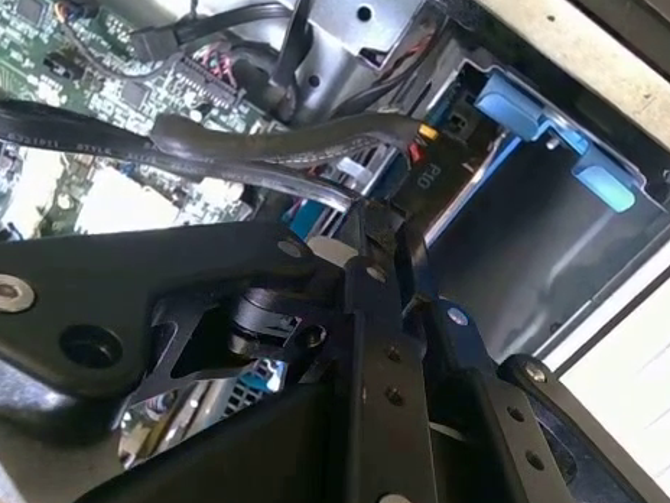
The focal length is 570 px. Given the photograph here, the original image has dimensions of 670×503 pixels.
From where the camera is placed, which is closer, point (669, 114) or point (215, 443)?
point (215, 443)

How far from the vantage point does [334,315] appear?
10.5 centimetres

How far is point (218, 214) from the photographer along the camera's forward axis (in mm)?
318

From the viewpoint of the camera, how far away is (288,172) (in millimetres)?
151

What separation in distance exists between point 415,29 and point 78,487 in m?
0.169

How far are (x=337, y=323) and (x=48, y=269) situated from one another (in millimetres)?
46

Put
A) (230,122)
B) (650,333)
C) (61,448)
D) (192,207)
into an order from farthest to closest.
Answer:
(650,333) → (192,207) → (230,122) → (61,448)

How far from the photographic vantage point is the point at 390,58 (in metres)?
0.194

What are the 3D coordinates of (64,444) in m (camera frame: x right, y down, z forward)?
(-0.032, 0.023, 0.068)

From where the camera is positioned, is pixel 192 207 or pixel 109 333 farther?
pixel 192 207

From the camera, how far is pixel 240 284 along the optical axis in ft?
0.320

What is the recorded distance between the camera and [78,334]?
0.072 meters

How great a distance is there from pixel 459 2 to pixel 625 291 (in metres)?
0.086

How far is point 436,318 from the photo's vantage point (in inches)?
4.60

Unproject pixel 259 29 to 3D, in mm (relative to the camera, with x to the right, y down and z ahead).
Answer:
(-35, -104, 272)

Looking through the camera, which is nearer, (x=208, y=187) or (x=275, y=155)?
(x=275, y=155)

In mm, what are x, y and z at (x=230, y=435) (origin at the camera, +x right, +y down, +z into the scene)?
(-13, 24, 73)

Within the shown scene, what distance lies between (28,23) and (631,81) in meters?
0.277

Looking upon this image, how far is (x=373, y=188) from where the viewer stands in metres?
0.163

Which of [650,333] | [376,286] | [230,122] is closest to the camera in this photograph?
[376,286]

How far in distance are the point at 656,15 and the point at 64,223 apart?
12.23 inches

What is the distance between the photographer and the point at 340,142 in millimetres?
143
